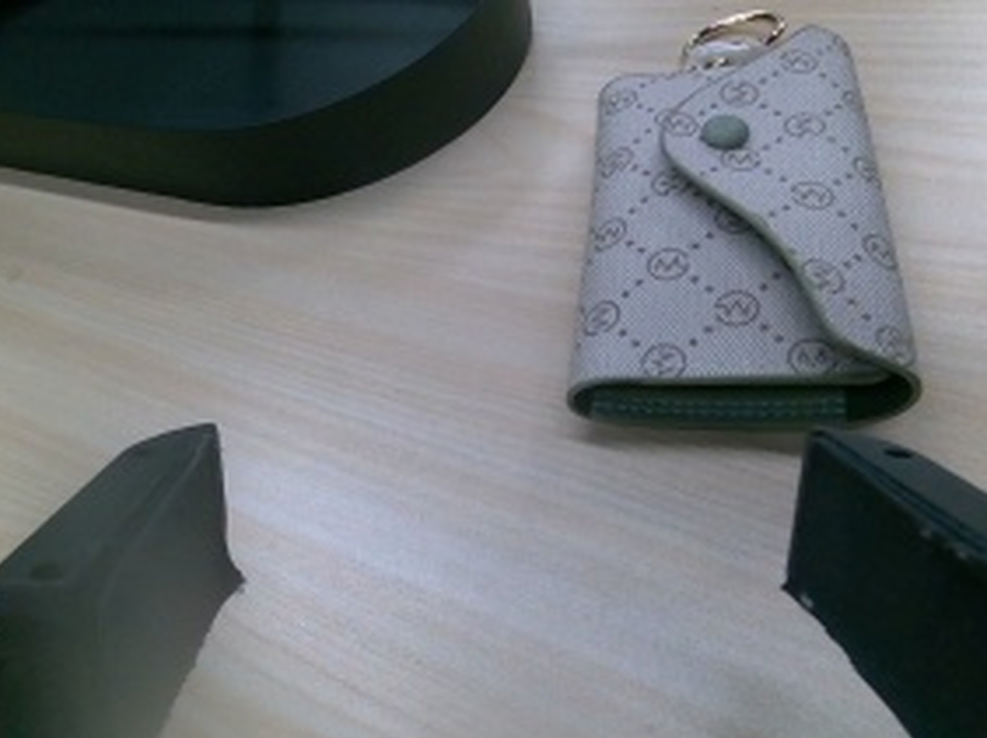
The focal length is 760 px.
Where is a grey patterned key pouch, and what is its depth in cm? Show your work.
Location: (743, 334)
Edges: (591, 216), (888, 225)
Size in pixels = sqrt((888 - 591)**2 + (225 - 216)**2) = 297 px
Physical size ~ 6.1 cm
Depth = focal length * physical size / size in pixels = 760 * 6.1 / 297 = 15.6 cm
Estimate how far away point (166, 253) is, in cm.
23.9
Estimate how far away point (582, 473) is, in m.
0.163
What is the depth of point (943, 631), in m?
0.071
